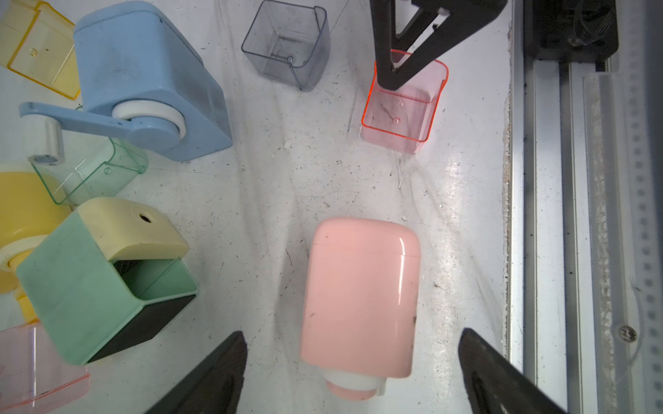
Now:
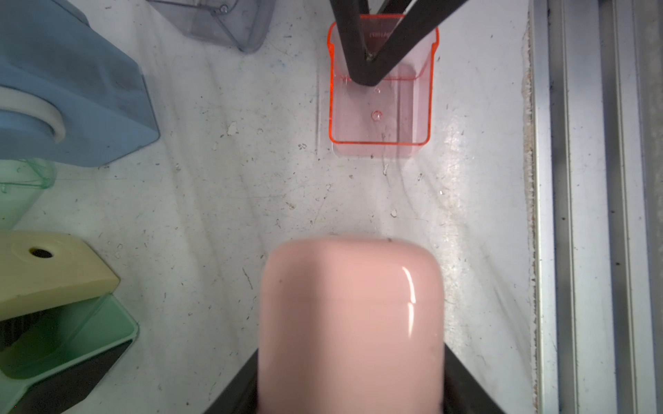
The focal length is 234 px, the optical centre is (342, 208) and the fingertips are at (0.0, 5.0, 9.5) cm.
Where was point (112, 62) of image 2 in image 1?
[213, 90]
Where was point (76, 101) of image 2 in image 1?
[197, 115]
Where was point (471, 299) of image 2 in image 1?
[459, 288]
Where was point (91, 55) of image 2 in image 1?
[204, 85]
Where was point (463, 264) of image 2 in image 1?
[454, 261]
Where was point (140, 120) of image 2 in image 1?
[225, 131]
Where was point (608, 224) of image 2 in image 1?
[563, 241]
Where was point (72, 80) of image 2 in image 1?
[198, 102]
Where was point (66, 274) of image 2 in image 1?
[161, 236]
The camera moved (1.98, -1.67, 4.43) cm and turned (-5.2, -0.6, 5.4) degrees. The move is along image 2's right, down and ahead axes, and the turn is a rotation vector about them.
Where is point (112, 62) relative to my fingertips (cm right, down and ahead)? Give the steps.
Same point in image 1: (213, 90)
Lens distortion: small
Corrected for the turn = (213, 90) rotated by (5.2, 0.6, -5.4) degrees = (198, 76)
Shift in x = 198 - 112 = 86 px
Pixels from centre = 198 - 342 = -144 px
Depth = (focal length × move right - pixels from centre × move ahead) / shift = (234 × 1.98 - (-144) × 4.43) / 86 = (463.32 - (-637.92)) / 86 = 1101.24 / 86 = 12.8 cm
Right of the camera ≈ -12.7 cm
Down from the camera ≈ -7.5 cm
Offset = (right, down, depth) - fingertips = (-12.7, -7.5, 12.8) - (0.0, 5.0, 9.5) = (-12.7, -12.5, 3.3) cm
Would the fingertips close on that exact spot? no
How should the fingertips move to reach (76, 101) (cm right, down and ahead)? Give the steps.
Same point in image 1: (197, 115)
Lens distortion: small
Corrected for the turn = (197, 115) rotated by (5.2, 0.6, -5.4) degrees = (185, 105)
Shift in x = 185 - 76 = 109 px
Pixels from centre = 185 - 342 = -157 px
Depth = (focal length × move right - pixels from centre × move ahead) / shift = (234 × 1.98 - (-157) × 4.43) / 109 = (463.32 - (-695.51)) / 109 = 1158.83 / 109 = 10.6 cm
Right of the camera ≈ -12.2 cm
Down from the camera ≈ -4.5 cm
Offset = (right, down, depth) - fingertips = (-12.2, -4.5, 10.6) - (0.0, 5.0, 9.5) = (-12.2, -9.5, 1.1) cm
Would the fingertips close on that exact spot? no
